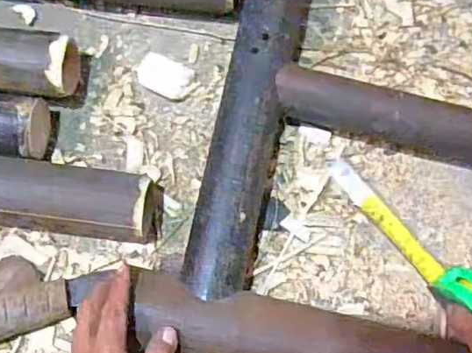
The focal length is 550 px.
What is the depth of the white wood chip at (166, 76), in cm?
62.5
